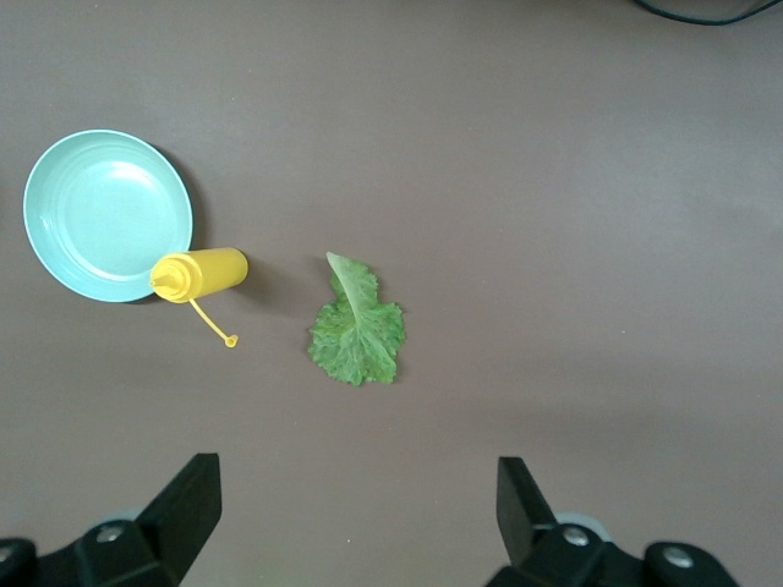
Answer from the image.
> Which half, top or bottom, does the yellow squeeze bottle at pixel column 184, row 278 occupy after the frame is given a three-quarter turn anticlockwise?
top
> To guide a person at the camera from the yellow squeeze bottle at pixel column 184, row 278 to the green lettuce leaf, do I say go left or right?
right
